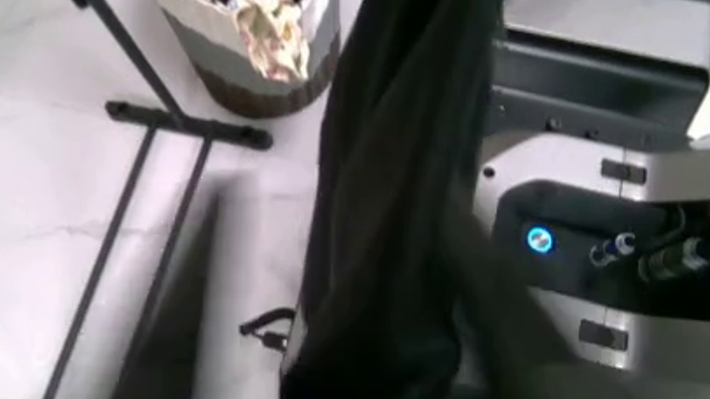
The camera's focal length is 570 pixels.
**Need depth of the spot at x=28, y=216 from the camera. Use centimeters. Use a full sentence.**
The spot at x=28, y=216 sits 119.9 cm from the camera.

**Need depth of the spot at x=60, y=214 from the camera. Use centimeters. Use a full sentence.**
The spot at x=60, y=214 sits 119.6 cm from the camera.

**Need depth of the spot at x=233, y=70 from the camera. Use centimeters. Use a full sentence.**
The spot at x=233, y=70 sits 102.9 cm from the camera.

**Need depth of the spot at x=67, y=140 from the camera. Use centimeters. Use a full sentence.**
The spot at x=67, y=140 sits 126.5 cm from the camera.

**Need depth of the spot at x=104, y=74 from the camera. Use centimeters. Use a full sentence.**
The spot at x=104, y=74 sits 132.9 cm from the camera.

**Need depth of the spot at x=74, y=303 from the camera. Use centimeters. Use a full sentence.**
The spot at x=74, y=303 sits 112.0 cm from the camera.

